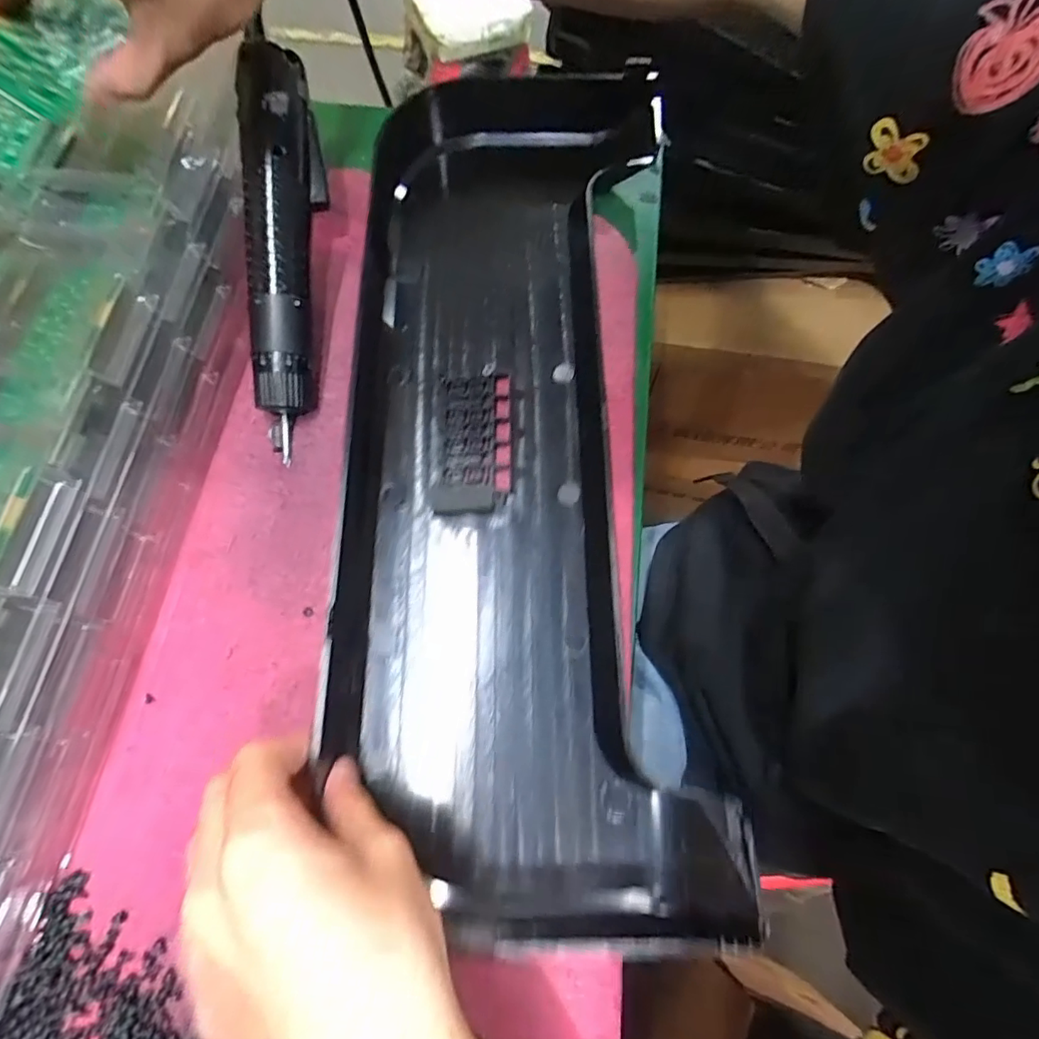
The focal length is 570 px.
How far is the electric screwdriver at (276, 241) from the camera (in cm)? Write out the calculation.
Edge pixels: (259, 13), (284, 463)
True size across the line of sight ≈ 25.8 cm
Apparent size = √((284 − 259)² + (463 − 13)²) = 451 px
Distance from the camera = focal length × true size ÷ apparent size = 570 × 25.8 ÷ 451 = 32.6 cm
